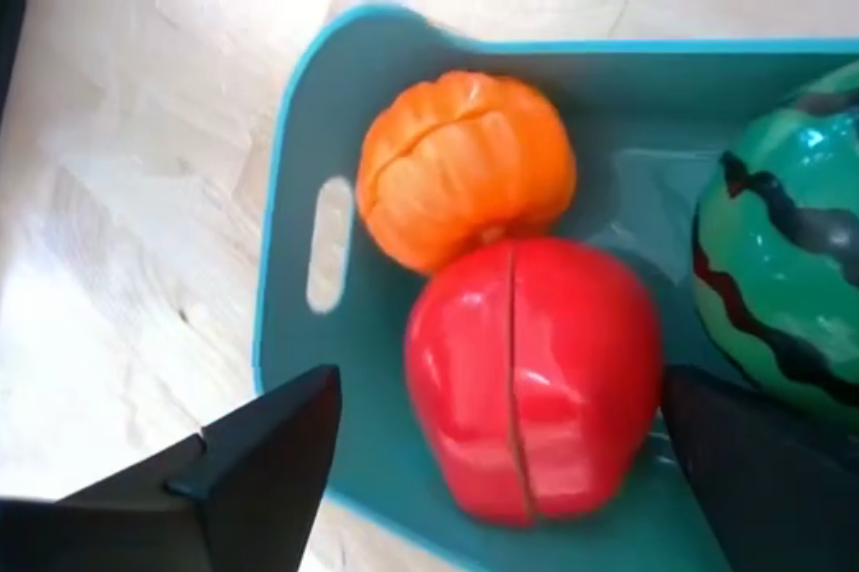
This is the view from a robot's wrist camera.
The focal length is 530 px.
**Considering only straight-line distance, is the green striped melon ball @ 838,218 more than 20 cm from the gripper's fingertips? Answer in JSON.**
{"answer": false}

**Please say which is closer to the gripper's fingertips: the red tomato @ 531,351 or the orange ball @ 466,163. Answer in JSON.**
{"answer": "red tomato"}

